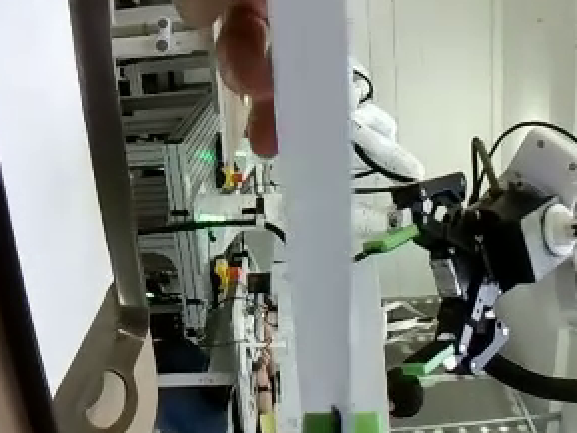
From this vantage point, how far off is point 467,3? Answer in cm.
497.4 centimetres.
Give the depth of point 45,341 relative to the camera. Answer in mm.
523 millimetres.
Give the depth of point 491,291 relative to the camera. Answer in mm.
553 millimetres.
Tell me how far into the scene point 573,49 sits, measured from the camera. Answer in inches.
149.4 inches.
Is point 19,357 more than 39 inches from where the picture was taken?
No.
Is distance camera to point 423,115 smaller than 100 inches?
No.
